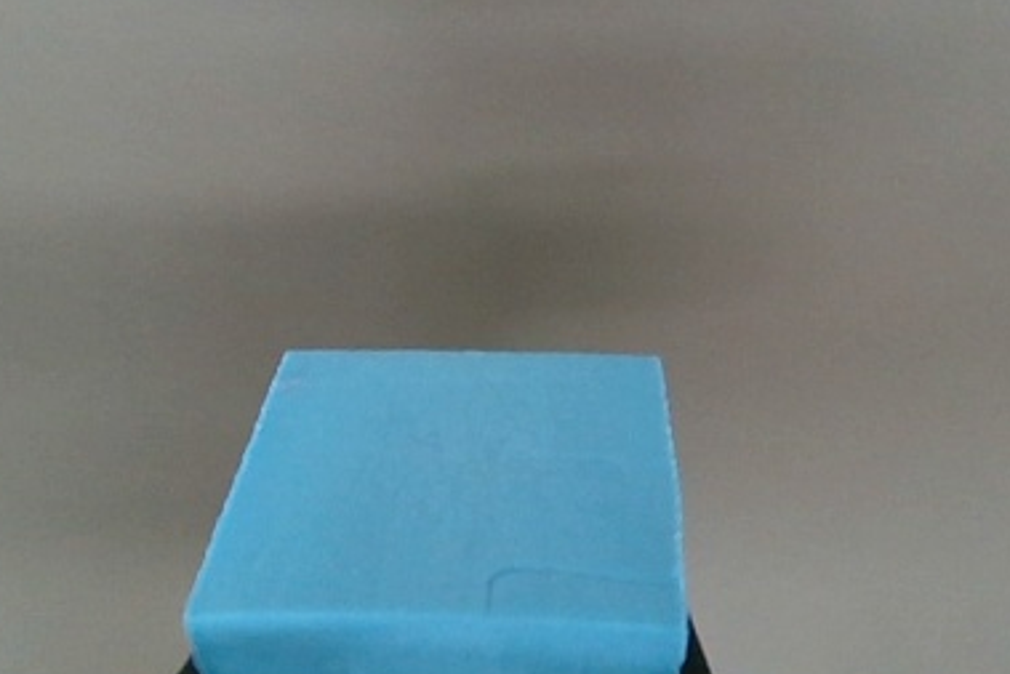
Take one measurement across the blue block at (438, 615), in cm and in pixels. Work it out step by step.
Physical span ≈ 6.0 cm
Endpoints: (187, 615), (686, 615)
Apparent span = 686 − 187 = 499 px
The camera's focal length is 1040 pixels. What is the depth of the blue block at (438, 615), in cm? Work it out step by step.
Distance = focal length × physical span ÷ apparent span = 1040 × 6.0 ÷ 499 = 12.5 cm
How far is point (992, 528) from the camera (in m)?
0.399
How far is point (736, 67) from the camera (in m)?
0.319
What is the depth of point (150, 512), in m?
0.391
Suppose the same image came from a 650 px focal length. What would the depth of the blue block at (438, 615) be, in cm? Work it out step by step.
Distance = focal length × physical span ÷ apparent span = 650 × 6.0 ÷ 499 = 7.8 cm
